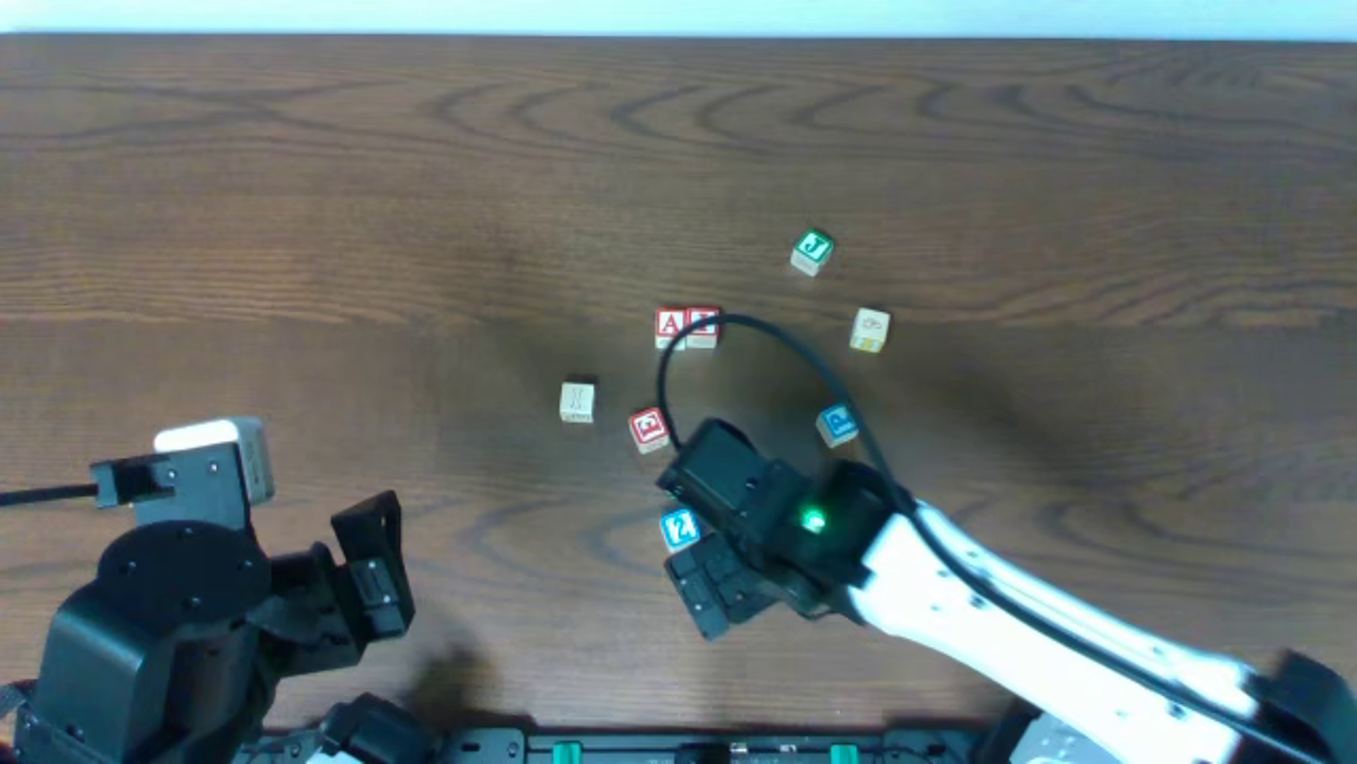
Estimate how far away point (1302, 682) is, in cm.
40.8
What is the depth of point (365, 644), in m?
0.47
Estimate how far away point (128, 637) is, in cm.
31.1
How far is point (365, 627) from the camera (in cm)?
48.4
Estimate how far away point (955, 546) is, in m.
0.50
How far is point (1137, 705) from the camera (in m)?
0.43
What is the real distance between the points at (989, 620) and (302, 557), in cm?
32.5
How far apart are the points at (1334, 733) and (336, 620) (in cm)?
44.3
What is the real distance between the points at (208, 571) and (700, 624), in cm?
41.9
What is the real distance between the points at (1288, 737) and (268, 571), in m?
0.46
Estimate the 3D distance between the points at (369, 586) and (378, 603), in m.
0.01
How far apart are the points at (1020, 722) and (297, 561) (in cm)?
51.3
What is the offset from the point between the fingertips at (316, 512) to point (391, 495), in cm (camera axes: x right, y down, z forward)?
4.7, -1.2, -1.8
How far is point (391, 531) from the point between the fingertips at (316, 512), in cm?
5.4
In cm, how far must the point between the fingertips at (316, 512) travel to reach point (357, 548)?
9.1
